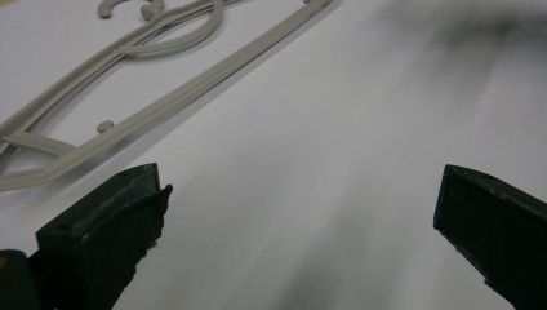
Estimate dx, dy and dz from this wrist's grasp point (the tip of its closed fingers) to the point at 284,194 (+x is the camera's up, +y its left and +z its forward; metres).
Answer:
(-0.017, 0.003, 0.052)

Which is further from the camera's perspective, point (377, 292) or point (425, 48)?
point (425, 48)

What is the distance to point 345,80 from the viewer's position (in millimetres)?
228

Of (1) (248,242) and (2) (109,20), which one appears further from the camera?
(2) (109,20)

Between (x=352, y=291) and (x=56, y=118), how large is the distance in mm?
223

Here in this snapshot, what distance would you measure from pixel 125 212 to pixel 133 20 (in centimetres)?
27.9

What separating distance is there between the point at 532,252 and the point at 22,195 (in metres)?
0.225

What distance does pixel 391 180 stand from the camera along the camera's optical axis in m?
0.172

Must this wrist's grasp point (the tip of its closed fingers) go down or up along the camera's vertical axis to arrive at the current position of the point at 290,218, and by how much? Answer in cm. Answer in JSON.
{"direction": "down", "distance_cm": 2.9}

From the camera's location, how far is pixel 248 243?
0.482ft

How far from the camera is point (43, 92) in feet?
0.679

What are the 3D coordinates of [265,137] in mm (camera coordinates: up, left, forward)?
(11, 5, 191)

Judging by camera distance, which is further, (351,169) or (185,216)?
(351,169)

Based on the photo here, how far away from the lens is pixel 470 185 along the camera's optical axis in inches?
2.97

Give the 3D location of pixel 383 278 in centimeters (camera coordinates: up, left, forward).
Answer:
(-6.1, -5.5, 13.8)

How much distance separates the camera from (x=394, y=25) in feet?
0.926

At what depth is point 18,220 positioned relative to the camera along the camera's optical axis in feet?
0.498

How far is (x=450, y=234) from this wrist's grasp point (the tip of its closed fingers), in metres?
0.055

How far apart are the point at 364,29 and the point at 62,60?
0.279 m

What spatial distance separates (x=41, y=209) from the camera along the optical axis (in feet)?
0.511

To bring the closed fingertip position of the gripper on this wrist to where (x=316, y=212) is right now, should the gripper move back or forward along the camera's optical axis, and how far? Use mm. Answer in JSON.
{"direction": "forward", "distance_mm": 46}

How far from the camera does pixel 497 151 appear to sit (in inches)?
7.37

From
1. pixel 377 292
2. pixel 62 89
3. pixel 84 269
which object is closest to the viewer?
pixel 84 269

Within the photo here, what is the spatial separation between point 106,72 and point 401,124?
0.236 metres

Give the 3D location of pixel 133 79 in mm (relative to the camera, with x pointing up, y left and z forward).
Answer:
(60, 112, 224)

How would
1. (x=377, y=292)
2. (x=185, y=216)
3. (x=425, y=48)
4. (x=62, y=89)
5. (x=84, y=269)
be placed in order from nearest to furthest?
(x=84, y=269) < (x=377, y=292) < (x=185, y=216) < (x=62, y=89) < (x=425, y=48)

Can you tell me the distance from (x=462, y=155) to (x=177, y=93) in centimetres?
20.6
